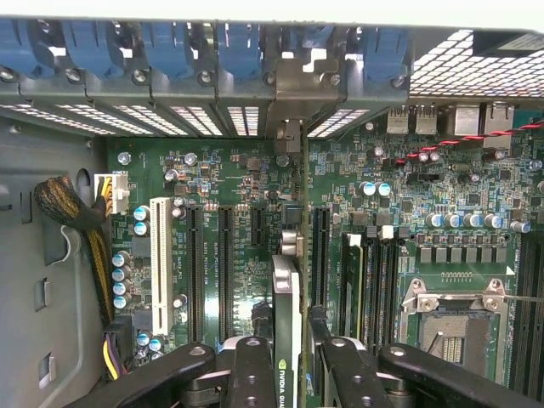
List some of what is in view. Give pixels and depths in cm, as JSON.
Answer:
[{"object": "green motherboard", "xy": [238, 255], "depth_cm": 21.9}, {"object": "gpu", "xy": [289, 331], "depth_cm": 13.9}]

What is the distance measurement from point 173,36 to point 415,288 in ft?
0.690

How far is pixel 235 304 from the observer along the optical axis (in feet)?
0.728

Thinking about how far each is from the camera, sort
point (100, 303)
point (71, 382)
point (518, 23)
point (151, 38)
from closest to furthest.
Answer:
point (518, 23), point (151, 38), point (71, 382), point (100, 303)

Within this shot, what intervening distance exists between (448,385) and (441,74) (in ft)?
0.409

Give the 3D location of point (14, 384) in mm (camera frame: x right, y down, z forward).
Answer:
(-109, 75, 141)

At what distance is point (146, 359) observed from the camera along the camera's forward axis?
0.220 metres

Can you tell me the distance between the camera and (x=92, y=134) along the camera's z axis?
19.0 cm

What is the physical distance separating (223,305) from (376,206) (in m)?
0.120

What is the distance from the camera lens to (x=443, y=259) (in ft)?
0.721

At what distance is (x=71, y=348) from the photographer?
18.4cm

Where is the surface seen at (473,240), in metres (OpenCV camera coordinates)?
(0.137, 0.022, 0.224)

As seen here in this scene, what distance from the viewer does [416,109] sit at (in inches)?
7.92

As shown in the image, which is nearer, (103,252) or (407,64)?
(407,64)

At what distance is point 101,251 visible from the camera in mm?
201

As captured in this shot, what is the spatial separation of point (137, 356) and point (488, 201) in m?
0.253

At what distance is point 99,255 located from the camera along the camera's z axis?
0.660 ft

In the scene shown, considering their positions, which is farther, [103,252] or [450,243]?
[450,243]
